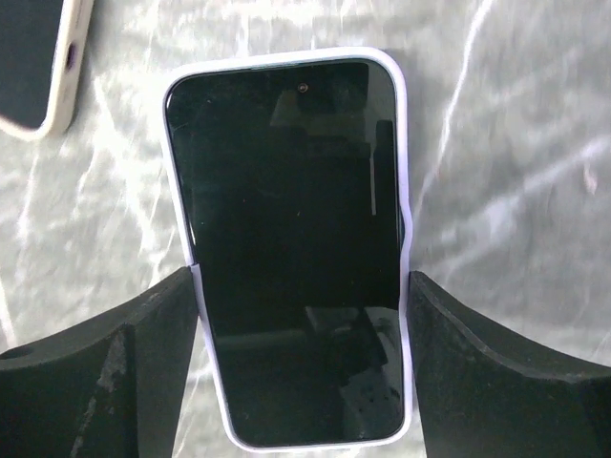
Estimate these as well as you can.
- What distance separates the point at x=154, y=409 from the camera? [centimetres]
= 11
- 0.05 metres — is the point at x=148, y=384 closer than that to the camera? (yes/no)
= No.
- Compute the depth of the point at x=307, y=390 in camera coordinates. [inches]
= 6
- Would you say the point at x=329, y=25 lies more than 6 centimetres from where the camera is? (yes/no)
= Yes.
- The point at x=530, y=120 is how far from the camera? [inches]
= 5
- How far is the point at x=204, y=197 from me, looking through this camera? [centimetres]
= 13
